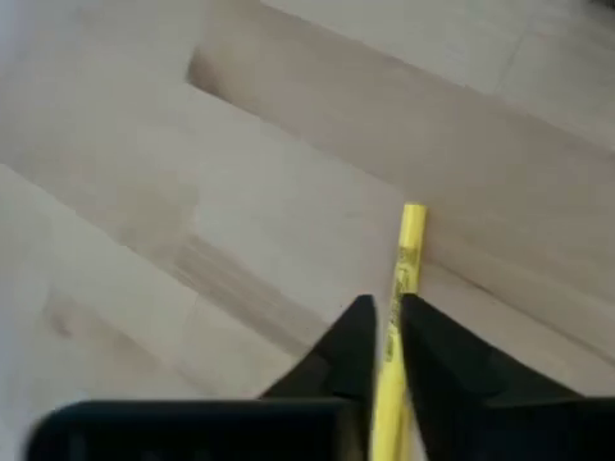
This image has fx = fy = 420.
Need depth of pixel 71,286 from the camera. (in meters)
0.262 meters
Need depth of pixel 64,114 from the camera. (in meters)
0.253 meters
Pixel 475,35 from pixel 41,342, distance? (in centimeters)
30.2 centimeters
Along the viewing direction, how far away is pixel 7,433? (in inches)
11.7 inches
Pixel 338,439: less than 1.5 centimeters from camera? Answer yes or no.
no
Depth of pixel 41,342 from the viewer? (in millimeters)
277 millimeters
